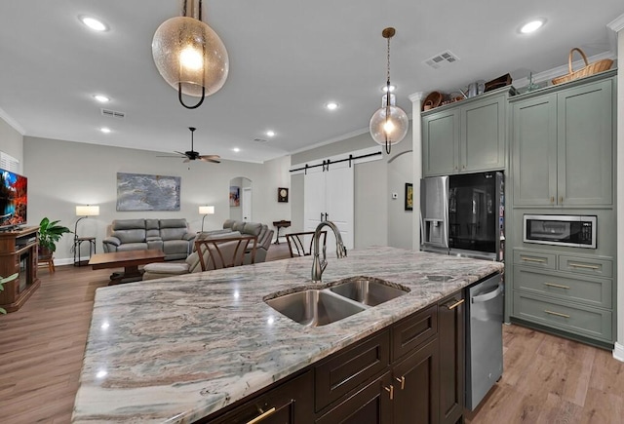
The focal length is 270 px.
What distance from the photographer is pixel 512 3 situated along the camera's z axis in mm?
1998

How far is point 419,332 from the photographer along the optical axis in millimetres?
1239

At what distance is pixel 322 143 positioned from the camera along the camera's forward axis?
6242mm

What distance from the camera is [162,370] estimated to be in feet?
2.23

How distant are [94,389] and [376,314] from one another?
33.4 inches

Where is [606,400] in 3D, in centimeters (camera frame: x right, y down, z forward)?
(197, 125, 183)

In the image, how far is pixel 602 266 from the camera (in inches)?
95.2

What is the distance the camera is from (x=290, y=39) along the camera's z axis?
2447 mm

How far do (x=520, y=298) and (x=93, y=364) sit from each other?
3557 mm

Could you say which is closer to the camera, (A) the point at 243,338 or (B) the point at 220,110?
(A) the point at 243,338

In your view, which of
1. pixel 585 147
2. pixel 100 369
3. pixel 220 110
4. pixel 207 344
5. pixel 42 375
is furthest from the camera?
pixel 220 110

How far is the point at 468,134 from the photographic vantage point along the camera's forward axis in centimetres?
320

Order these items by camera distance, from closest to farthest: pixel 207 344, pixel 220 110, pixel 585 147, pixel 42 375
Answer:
pixel 207 344, pixel 42 375, pixel 585 147, pixel 220 110

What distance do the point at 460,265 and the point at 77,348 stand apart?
3318mm

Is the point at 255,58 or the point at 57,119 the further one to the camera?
the point at 57,119

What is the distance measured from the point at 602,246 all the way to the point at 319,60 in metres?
3.11

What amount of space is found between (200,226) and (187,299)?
23.2ft

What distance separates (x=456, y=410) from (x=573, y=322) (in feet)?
6.33

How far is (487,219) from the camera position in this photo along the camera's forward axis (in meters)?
2.97

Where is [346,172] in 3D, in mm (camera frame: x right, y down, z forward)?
(706, -816, 5598)

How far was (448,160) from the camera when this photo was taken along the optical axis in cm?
338

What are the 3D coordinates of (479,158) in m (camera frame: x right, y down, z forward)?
(1.90, -0.61, 3.12)

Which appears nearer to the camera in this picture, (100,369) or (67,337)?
(100,369)
